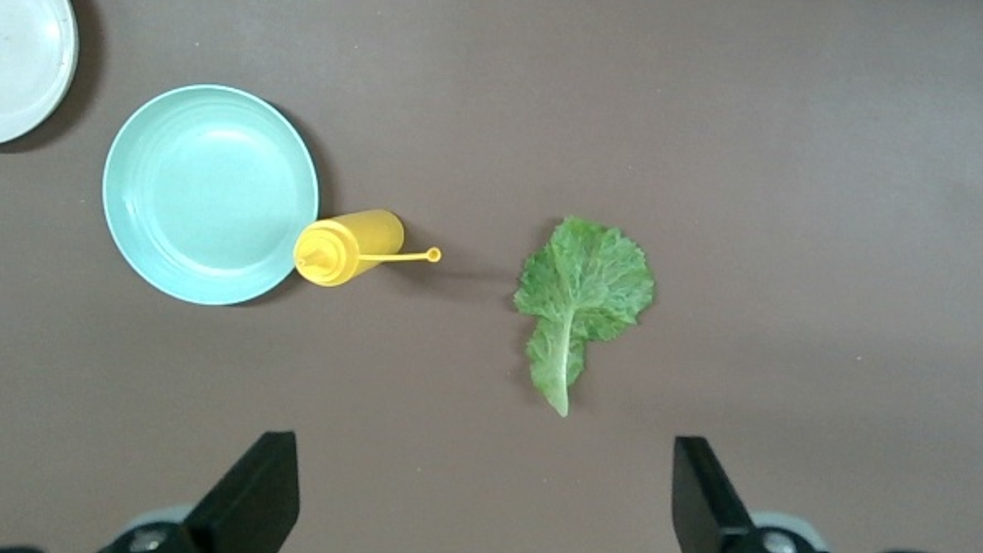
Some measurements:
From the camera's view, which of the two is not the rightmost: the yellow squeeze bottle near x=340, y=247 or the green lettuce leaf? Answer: The yellow squeeze bottle
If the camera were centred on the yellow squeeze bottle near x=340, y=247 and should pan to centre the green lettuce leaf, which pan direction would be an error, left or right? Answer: Left
